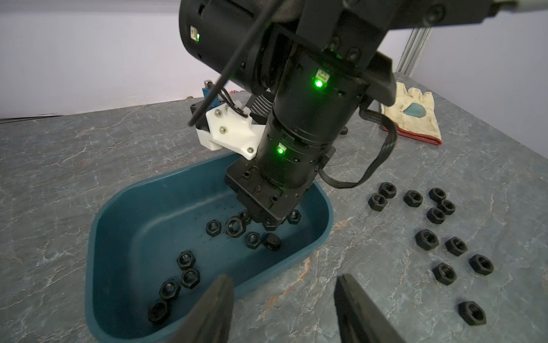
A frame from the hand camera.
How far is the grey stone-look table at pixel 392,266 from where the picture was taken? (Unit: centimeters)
Depth: 26.9cm.
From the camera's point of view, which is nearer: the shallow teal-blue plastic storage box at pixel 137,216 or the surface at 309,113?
The surface at 309,113 is closer.
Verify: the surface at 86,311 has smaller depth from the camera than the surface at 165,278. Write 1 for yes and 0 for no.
1
